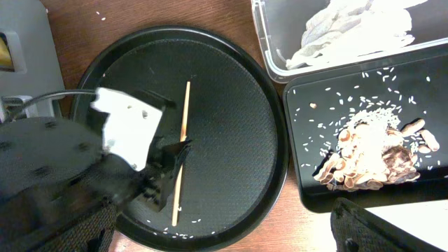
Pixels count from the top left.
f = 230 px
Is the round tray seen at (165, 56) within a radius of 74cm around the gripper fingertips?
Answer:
yes
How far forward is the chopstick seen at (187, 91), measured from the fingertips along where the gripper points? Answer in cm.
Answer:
27.3cm
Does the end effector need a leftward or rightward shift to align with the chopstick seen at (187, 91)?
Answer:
left
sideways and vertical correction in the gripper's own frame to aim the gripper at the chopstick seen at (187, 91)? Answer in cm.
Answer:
5.6cm to the left, 2.8cm down
